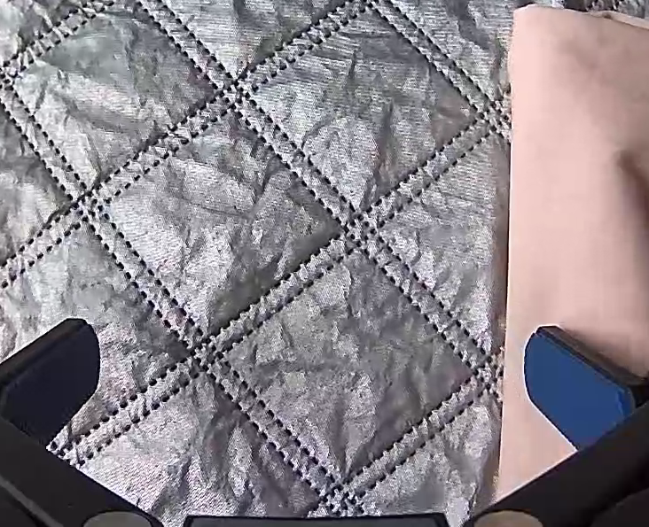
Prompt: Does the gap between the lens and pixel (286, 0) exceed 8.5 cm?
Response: yes

